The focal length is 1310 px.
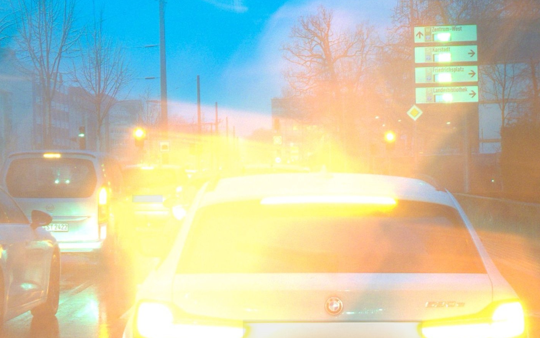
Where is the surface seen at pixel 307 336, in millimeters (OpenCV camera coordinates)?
(147, 653, 5165)

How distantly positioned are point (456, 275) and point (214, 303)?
96cm

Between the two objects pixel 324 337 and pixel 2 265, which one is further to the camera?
pixel 2 265

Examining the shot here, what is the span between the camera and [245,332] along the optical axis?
514 cm

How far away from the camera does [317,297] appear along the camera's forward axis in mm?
5170

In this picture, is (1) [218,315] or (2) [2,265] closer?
(1) [218,315]

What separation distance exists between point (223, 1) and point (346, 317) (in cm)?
136

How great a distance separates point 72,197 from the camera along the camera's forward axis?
19133mm

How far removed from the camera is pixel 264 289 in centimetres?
521

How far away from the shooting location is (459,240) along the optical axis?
5228 mm

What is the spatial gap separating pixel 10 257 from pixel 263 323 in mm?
6042

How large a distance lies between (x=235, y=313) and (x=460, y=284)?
0.89 metres

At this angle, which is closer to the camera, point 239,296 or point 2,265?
point 239,296

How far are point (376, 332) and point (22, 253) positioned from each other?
22.2ft

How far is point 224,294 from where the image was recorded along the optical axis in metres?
5.20

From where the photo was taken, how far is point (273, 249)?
5.22m

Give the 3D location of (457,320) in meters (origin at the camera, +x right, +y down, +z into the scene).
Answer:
(0.74, 0.59, 5.14)

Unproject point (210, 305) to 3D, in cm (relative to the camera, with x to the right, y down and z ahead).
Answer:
(-23, 54, 519)

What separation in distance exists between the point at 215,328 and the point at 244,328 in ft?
0.38

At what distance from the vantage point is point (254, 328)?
5.17 metres

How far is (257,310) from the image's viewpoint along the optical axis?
5156 mm
